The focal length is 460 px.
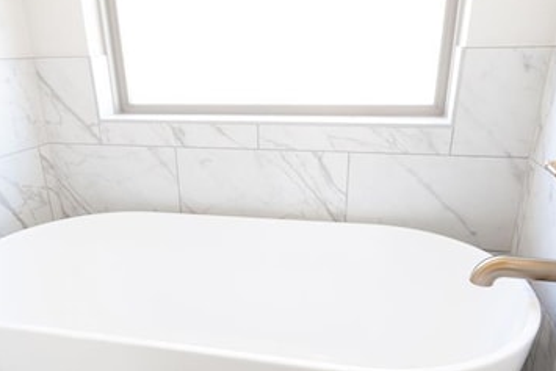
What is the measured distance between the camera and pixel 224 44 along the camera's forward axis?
5.47ft

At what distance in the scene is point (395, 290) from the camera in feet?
4.76

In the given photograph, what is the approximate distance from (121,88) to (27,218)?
590 mm

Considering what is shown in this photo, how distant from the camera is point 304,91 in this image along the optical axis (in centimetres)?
165

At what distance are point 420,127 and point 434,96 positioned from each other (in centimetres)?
18

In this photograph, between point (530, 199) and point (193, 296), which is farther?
point (193, 296)

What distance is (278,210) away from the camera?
1617 millimetres

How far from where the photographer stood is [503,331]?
3.56ft

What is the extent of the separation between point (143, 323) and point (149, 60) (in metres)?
0.96

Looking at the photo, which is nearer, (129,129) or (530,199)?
(530,199)

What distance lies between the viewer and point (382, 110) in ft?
5.28

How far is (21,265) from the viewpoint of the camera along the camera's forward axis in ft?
4.70

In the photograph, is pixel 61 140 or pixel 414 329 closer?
pixel 414 329

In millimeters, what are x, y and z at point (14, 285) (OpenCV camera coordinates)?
(-825, 315, 1396)

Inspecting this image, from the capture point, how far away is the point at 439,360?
4.36 feet

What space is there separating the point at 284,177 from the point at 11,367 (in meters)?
0.96

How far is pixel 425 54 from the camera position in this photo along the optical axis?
155 cm

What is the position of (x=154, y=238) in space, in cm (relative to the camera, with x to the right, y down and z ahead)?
(-44, 19, 162)

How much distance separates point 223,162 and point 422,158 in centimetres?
65

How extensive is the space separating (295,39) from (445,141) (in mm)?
593

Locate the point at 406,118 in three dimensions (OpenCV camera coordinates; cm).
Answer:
(41, -21, 155)
